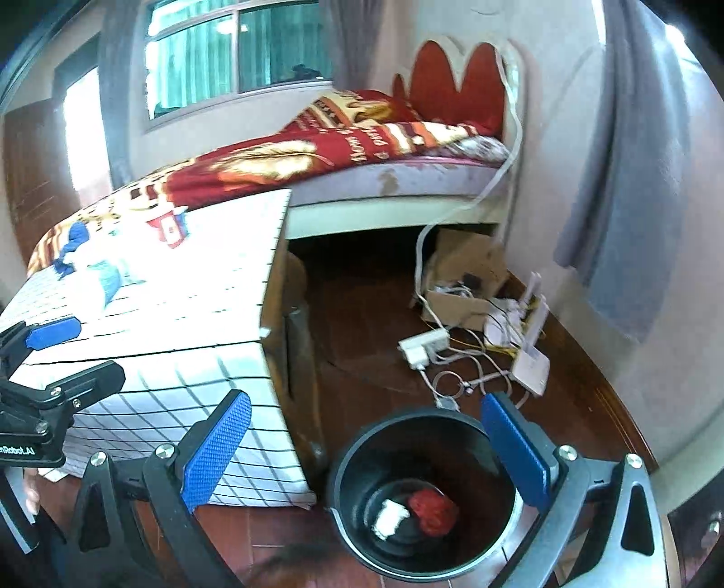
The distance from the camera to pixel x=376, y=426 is 34.8 cm.
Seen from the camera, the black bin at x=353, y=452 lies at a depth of 32.3 cm.
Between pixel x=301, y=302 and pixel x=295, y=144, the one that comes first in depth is pixel x=295, y=144.
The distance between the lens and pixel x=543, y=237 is 73.6 cm.
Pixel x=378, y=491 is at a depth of 44.5 cm.
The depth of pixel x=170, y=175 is 59.9 cm.
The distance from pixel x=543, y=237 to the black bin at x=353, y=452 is 83.0 cm.
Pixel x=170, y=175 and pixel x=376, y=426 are 85.0 cm apart.
